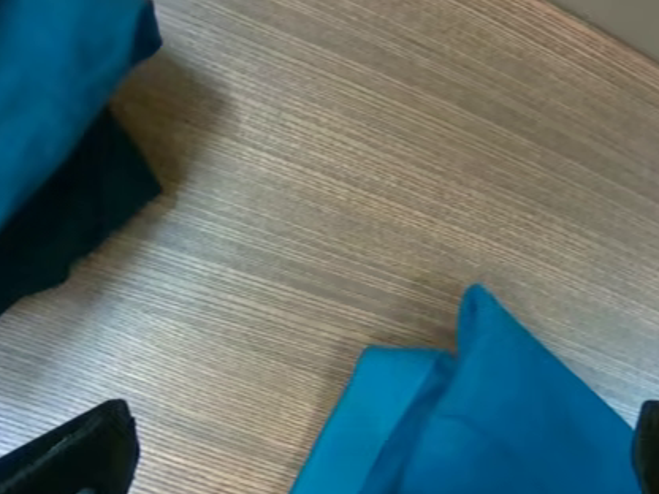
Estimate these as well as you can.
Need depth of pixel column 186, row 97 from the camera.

About 11.7 in

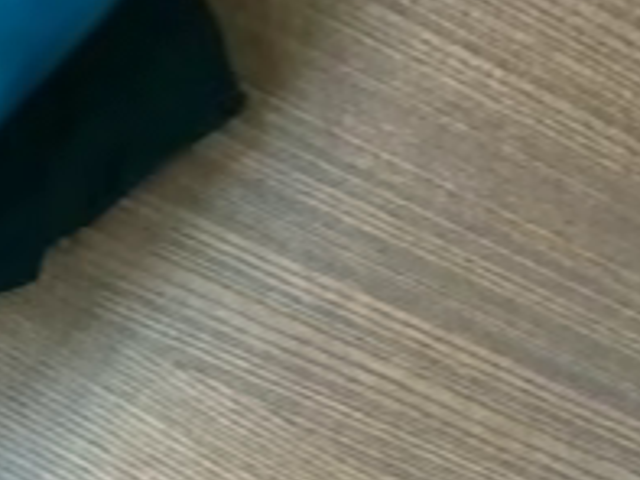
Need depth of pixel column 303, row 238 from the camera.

About 10.5 in

